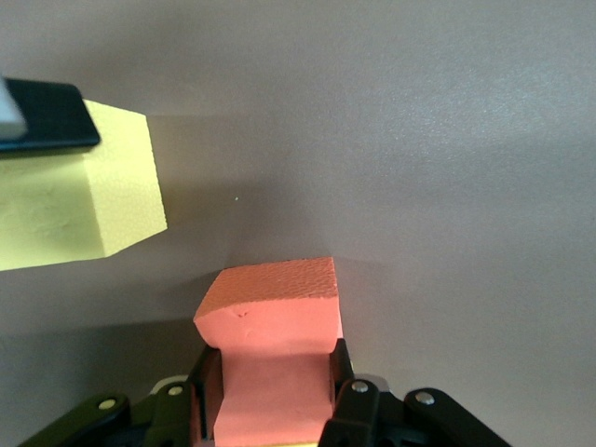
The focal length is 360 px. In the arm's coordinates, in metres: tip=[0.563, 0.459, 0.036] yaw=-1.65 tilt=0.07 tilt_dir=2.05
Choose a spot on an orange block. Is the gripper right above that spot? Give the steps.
Orange block: at (270, 321)
Going straight down, the gripper lands at: (276, 356)
Offset right in the picture ≈ 0.001 m
Offset up in the picture ≈ 0.027 m
Picture right, in the arm's axes = (cos(yaw), sin(yaw)) = (cos(-1.65), sin(-1.65)) = (-0.079, -0.997)
Picture up, in the arm's axes = (-sin(yaw), cos(yaw)) = (0.997, -0.079)
Move = offset right × picture right + offset up × picture up = 0.001 × (-0.079, -0.997) + 0.027 × (0.997, -0.079) = (0.027, -0.003) m
Target = tip + move = (0.563, 0.459) + (0.027, -0.003) = (0.590, 0.456) m
Distance to move = √(0.027² + (-0.003)²) = 0.027 m
Lined up (within 0.02 m)? 0.027 ≥ 0.02, so no
